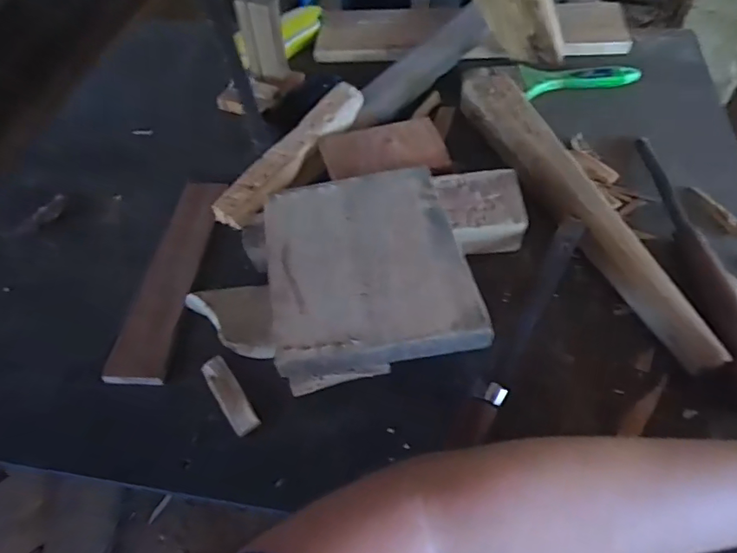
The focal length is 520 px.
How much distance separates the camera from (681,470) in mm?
295

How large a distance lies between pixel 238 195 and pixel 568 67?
1.385ft

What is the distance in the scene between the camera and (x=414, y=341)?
13.73 inches

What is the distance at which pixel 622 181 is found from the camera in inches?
20.02

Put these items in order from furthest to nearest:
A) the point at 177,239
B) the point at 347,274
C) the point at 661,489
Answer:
the point at 177,239
the point at 347,274
the point at 661,489

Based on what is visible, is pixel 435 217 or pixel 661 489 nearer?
pixel 661 489

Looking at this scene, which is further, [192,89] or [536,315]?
[192,89]

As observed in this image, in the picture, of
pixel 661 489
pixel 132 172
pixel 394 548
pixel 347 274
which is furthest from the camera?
pixel 132 172

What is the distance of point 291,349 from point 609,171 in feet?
1.183

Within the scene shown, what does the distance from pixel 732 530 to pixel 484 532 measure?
0.150 meters

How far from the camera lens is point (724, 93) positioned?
108.7 centimetres

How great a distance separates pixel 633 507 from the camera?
287mm

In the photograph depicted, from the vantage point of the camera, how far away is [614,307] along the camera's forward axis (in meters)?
0.424

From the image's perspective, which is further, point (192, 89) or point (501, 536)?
point (192, 89)

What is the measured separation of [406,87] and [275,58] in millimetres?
148

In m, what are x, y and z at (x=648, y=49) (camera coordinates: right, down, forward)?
(0.348, -0.281, 0.650)

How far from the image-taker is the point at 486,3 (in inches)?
18.75

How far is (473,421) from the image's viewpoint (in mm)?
369

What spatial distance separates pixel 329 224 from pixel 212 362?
0.461 ft

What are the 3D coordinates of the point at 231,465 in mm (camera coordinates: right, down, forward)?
(-103, 143, 395)

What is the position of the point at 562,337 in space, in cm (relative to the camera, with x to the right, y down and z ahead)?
(15.2, 4.8, 41.1)

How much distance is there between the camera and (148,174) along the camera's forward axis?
57.6 centimetres

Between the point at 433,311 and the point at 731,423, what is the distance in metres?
0.222
